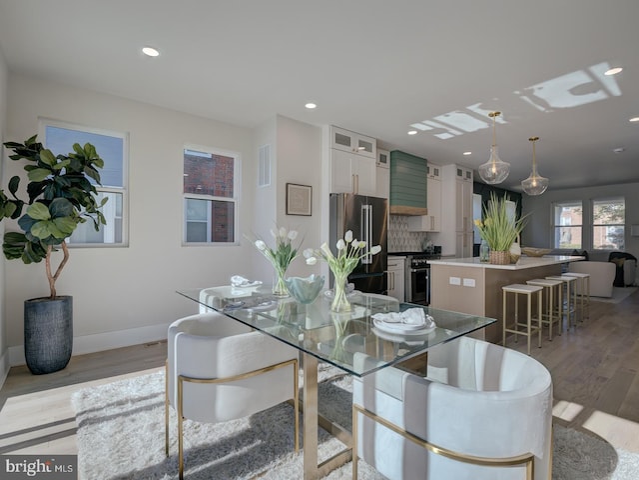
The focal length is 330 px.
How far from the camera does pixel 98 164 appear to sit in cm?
304

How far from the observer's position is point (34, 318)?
280 centimetres

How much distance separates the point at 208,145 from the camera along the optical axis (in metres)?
4.23

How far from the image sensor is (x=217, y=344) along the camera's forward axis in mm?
1569

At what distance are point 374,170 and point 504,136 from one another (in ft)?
6.27

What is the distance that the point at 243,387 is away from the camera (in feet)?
5.31

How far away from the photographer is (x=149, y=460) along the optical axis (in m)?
1.71

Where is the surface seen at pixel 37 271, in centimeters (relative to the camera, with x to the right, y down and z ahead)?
(-272, 30, 318)

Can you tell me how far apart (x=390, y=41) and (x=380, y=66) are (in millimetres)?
369

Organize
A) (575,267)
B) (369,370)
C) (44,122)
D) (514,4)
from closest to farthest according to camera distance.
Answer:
(369,370), (514,4), (44,122), (575,267)

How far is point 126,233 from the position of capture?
365 centimetres

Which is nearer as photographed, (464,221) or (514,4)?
(514,4)

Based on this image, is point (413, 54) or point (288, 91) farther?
point (288, 91)

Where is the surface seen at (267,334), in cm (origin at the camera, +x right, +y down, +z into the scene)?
(-24, 44, 153)

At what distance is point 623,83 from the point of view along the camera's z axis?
10.4 ft

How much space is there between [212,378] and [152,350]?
2324 mm

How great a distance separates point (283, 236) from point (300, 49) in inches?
62.1

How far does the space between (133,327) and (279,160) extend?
2553 mm

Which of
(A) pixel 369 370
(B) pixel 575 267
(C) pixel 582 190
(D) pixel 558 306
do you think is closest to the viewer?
(A) pixel 369 370

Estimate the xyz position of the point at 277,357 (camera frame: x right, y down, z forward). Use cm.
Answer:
(-23, 62, 175)

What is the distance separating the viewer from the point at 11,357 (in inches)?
119

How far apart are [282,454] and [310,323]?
771mm

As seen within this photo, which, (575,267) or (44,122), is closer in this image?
(44,122)
